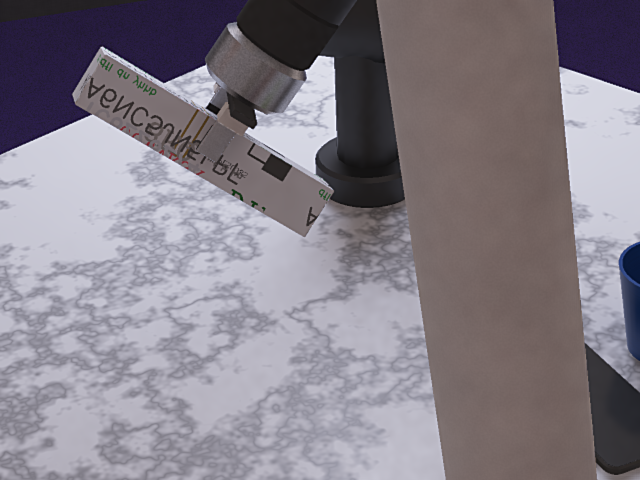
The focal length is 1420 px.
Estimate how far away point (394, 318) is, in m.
1.28
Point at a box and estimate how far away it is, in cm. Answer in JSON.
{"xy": [185, 131], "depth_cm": 102.8}
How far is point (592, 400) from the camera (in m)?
1.16
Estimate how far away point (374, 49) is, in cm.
136.2
